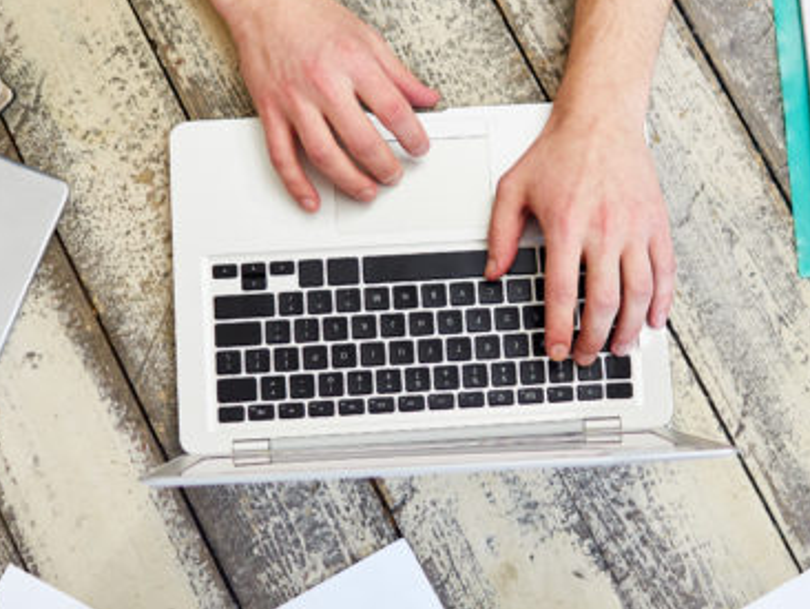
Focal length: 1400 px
I need the length of the laptop at (383, 326).
a: 15 inches
b: 27 inches
a
Estimate the physical length of the laptop keyboard at (392, 337) from the picture.
a: 53 inches
b: 18 inches
c: 31 inches
d: 11 inches
d
From where this photo was taken, how far away is the teal folder at (793, 12)?
a: 39 inches
b: 21 inches
c: 72 inches
d: 132 inches
a
Not the pixel distance, the real one: how far is the laptop keyboard at (392, 337) from the teal folder at (793, 12)?
a: 15 inches
b: 9 inches
c: 25 inches
d: 42 inches
a
